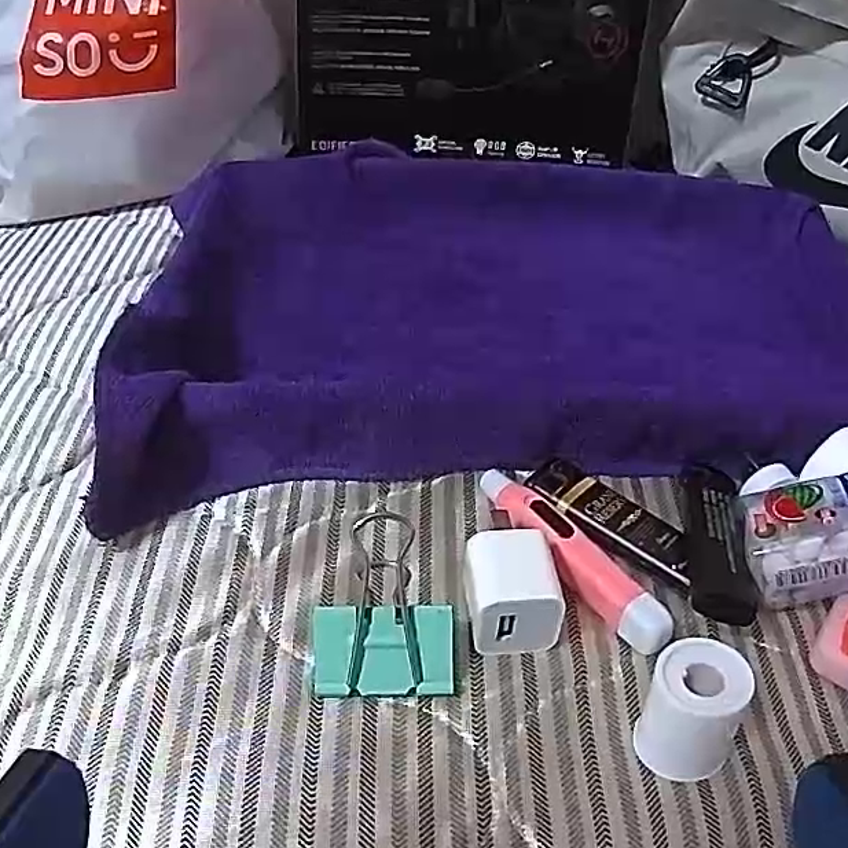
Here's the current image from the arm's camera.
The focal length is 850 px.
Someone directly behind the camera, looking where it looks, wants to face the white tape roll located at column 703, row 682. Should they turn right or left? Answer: Right
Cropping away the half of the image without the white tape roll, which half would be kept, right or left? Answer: Right
